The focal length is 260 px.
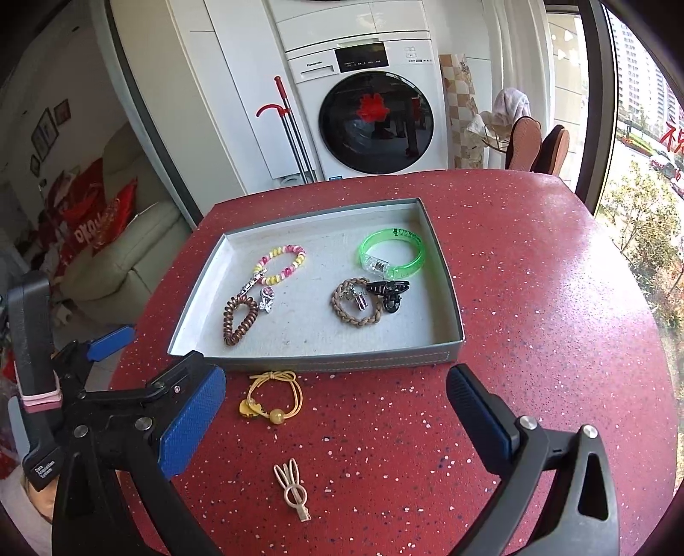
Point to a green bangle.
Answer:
(391,253)

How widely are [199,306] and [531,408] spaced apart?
37.5 centimetres

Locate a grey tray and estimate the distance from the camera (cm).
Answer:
[201, 295], 31.2 cm

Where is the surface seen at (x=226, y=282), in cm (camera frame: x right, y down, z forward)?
(-15.1, -1.3, 34.7)

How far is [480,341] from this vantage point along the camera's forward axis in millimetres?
210

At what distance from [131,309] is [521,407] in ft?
4.33

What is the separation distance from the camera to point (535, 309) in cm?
21.1

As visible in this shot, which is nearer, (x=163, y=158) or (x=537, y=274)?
(x=537, y=274)

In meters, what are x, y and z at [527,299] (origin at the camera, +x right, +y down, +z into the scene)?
(0.201, 0.008, 0.221)

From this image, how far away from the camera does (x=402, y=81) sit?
0.78 m

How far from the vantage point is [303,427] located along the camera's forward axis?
201 millimetres

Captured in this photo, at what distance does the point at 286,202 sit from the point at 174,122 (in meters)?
0.75

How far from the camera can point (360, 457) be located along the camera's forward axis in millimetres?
174

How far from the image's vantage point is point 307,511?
148 mm

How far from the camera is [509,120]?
60.4 centimetres

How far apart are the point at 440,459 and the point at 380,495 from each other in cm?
5.3

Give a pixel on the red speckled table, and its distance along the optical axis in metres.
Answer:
(535, 300), 0.218 metres

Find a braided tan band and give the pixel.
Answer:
(357,306)

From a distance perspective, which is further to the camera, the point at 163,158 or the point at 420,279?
the point at 163,158

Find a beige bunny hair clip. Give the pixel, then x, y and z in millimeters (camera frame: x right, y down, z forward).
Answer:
(293, 490), at (-32, 155, 162)

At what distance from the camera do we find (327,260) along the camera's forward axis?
32.0 cm

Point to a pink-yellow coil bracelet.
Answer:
[282,262]

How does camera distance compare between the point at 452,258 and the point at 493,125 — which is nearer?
the point at 452,258
